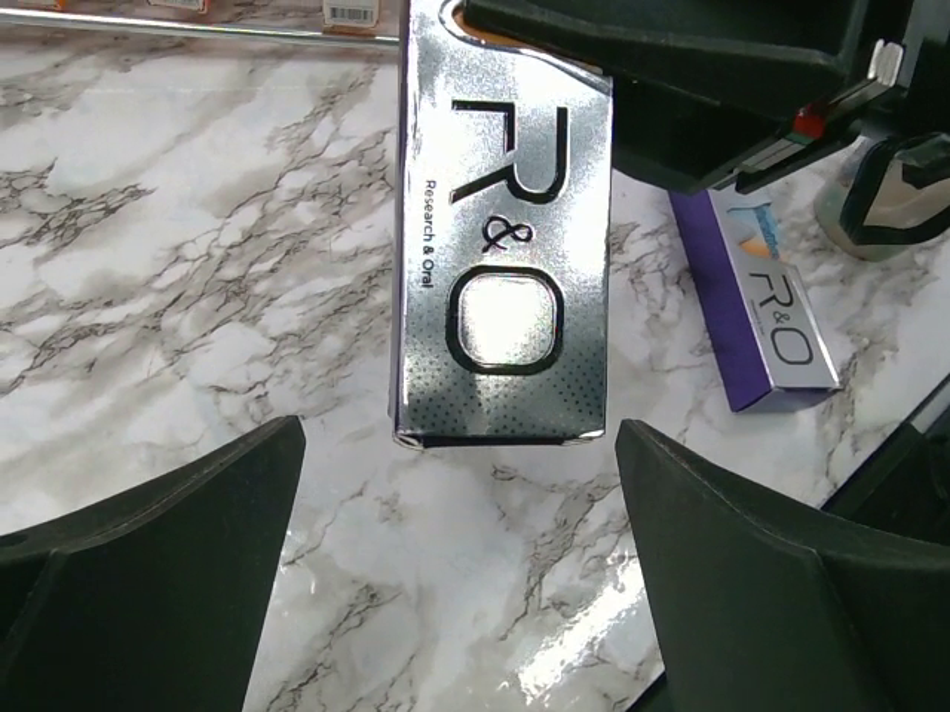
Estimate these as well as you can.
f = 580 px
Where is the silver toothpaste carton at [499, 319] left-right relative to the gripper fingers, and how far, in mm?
right by 11 mm

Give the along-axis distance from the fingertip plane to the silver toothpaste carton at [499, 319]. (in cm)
approx. 0.7 cm

